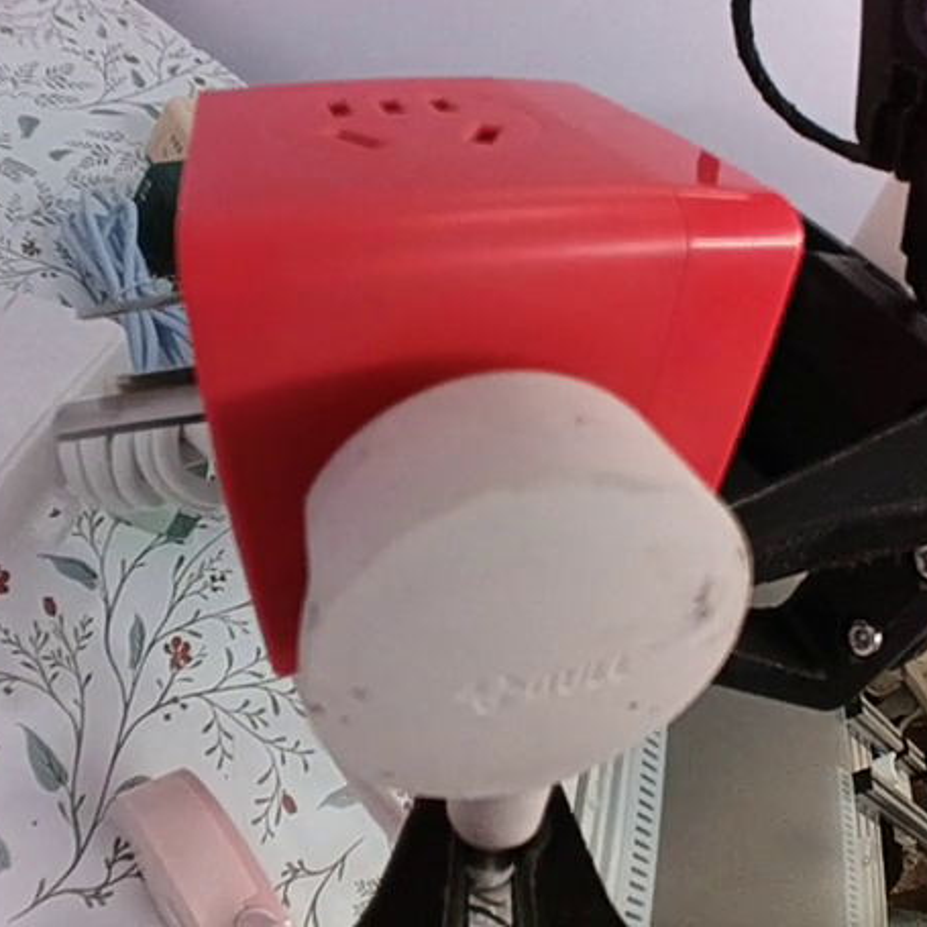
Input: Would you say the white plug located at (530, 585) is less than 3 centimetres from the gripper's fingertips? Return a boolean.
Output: false
